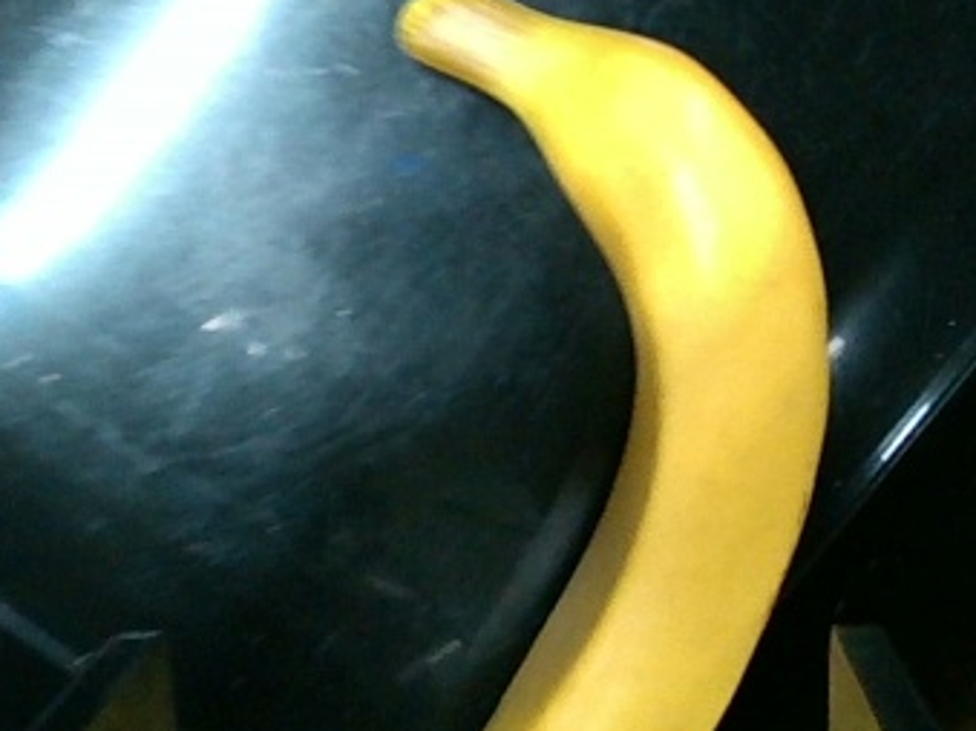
| fingertip aim correction toward the banana (meters; use signs: + is right and up) | 0.026, 0.070 |
